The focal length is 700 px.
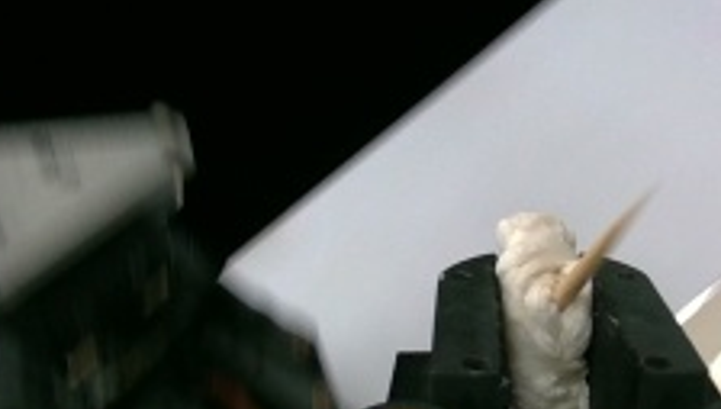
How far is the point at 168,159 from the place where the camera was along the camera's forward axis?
19.4 centimetres

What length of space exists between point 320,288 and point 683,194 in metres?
0.219

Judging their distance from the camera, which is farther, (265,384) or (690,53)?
(690,53)

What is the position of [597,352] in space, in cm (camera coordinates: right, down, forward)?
(3.1, 1.9, 8.6)

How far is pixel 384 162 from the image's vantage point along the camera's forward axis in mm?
492

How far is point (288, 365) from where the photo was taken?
7.99 inches

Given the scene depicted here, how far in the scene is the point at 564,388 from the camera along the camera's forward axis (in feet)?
0.285

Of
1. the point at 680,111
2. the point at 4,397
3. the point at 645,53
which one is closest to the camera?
the point at 4,397

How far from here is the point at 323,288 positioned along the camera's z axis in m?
0.412

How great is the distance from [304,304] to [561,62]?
21.4cm

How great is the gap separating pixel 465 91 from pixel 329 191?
0.119m

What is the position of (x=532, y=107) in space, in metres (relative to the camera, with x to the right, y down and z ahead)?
(0.102, -0.057, 0.407)

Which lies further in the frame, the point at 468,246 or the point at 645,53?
the point at 645,53

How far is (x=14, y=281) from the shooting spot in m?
0.182

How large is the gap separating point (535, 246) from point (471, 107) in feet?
1.214

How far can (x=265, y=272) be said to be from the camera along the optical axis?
482 millimetres

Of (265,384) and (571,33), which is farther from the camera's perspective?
(571,33)

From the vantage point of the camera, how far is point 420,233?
1.262ft

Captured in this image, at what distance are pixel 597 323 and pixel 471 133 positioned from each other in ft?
1.165

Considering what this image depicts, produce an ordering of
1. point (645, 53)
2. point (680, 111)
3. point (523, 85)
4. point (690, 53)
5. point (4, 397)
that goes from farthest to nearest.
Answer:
point (523, 85) > point (645, 53) > point (690, 53) > point (680, 111) > point (4, 397)

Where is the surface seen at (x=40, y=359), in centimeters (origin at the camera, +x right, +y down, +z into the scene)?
(-8.2, 4.1, 19.4)

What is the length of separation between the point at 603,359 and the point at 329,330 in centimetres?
29.6

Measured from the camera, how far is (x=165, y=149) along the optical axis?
7.60 inches
